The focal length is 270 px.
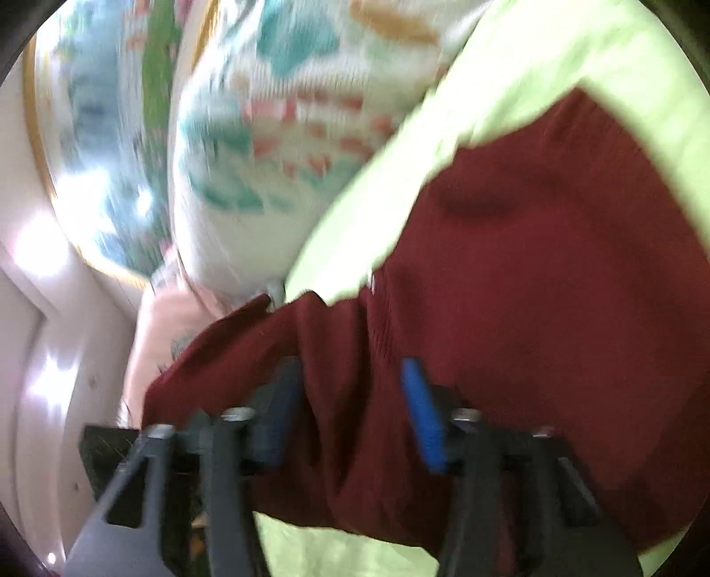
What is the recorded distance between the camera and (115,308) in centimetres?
208.9

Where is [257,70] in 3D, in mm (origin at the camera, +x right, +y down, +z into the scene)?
(-144, -345, 301)

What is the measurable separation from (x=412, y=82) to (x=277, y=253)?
1.550ft

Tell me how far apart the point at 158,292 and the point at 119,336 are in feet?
7.420

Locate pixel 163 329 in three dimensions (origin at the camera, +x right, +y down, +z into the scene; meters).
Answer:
(-0.582, 0.111, 0.705)

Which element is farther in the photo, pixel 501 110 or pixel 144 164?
pixel 144 164

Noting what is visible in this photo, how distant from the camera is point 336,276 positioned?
0.431 meters

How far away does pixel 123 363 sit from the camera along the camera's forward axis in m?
2.138

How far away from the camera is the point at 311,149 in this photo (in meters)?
0.405

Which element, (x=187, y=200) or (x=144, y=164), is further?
(x=144, y=164)

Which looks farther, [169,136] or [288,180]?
[169,136]

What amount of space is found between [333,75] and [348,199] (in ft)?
0.696

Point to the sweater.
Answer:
[555,289]

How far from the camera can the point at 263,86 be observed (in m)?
0.317

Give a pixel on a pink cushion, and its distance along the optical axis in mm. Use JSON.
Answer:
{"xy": [169, 320], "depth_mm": 731}

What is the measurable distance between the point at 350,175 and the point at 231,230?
30.7cm

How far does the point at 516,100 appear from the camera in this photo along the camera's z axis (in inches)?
6.01

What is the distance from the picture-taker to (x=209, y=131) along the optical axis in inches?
14.56

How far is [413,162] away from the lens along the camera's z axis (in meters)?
0.300
